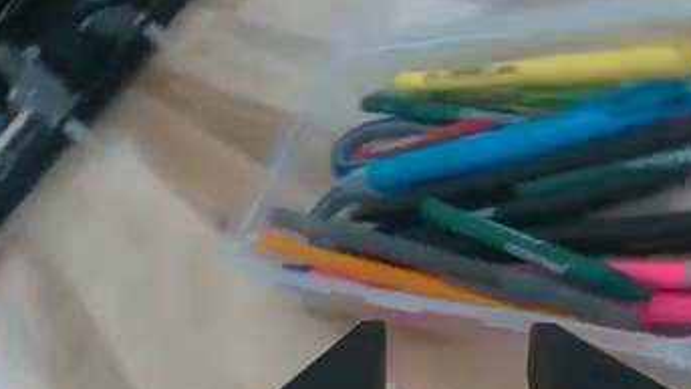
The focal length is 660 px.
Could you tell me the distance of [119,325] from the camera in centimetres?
37.9

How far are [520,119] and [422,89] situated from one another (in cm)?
5.6

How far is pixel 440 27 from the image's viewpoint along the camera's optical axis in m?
0.35

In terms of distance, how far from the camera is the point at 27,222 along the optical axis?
21.68 inches

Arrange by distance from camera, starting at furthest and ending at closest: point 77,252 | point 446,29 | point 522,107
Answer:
1. point 77,252
2. point 446,29
3. point 522,107

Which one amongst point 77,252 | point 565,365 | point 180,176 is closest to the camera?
point 565,365

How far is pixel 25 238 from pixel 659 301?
0.49 meters

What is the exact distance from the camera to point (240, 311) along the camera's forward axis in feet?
1.05

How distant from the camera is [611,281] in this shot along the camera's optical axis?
190mm

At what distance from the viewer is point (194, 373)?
0.32 m

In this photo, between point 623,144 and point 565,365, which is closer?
point 565,365

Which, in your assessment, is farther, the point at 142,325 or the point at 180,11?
the point at 180,11

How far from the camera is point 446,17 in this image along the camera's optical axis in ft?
1.16

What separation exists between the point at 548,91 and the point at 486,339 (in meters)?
0.10

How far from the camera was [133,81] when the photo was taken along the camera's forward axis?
580 mm

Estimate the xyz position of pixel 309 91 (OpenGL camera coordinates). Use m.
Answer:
(-0.021, 0.060, -0.397)

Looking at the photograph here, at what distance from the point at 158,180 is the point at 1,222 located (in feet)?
0.71

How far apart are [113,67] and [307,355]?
39.6 cm

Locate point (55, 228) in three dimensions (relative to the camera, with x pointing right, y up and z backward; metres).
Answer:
(-0.216, -0.026, -0.508)

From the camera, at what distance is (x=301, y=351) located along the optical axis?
11.04 inches

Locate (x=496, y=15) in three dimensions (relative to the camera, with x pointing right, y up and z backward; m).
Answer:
(0.076, 0.089, -0.328)

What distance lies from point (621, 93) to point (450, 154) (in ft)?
0.22

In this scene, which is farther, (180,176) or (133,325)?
(180,176)
